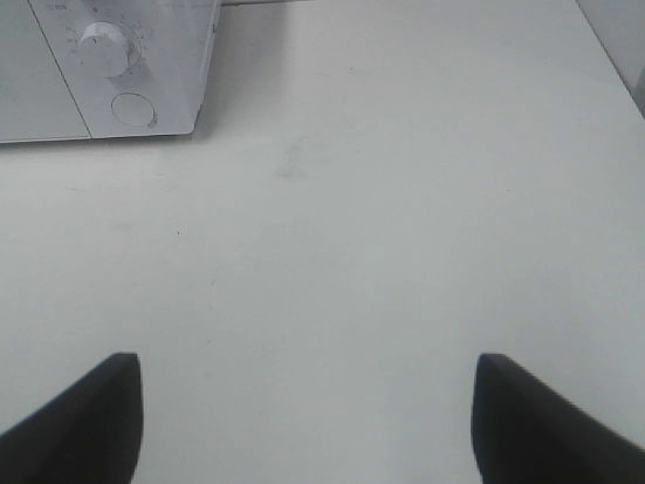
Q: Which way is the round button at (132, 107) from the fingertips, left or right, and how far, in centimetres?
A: 14.1 cm left
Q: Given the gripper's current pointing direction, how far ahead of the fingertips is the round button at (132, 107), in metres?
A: 0.405 m
